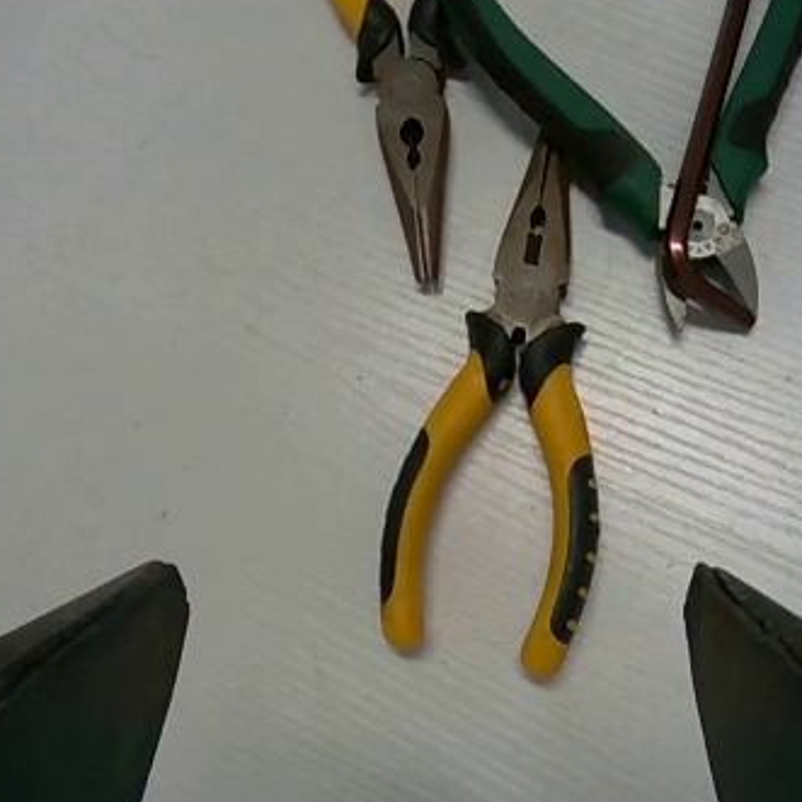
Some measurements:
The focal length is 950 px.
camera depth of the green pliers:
0.26 metres
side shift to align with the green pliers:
right by 0.04 metres
